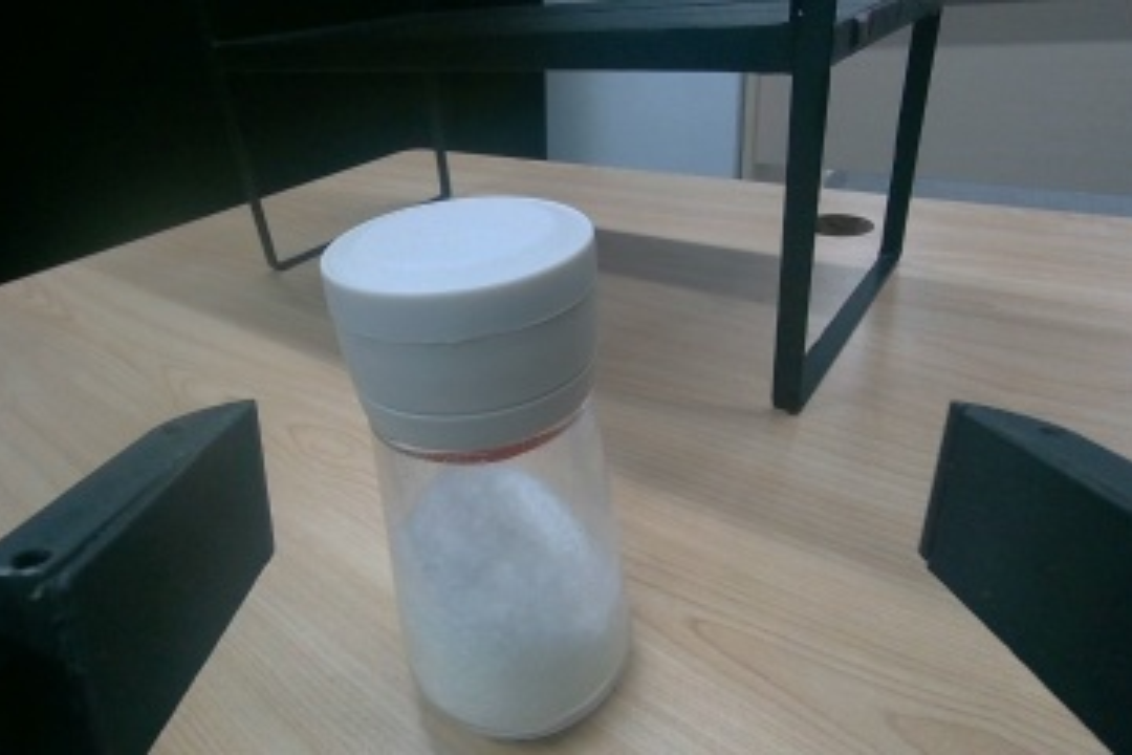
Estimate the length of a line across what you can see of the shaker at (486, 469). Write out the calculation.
True size: about 5.2 cm
Opposite edges: (383, 478), (602, 459)
Size in the image = sqrt((602 - 383)^2 + (478 - 459)^2) = 220 px
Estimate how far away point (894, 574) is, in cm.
23.2
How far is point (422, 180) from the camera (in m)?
0.759
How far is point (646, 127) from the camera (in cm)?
171.1
